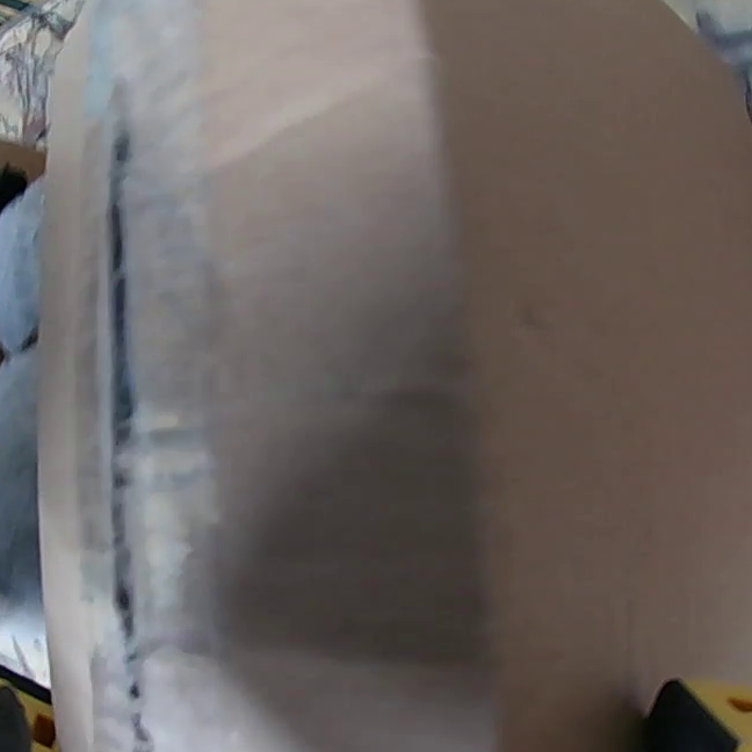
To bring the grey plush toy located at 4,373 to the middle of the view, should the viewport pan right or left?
Left
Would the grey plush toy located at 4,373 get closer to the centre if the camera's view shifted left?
Yes
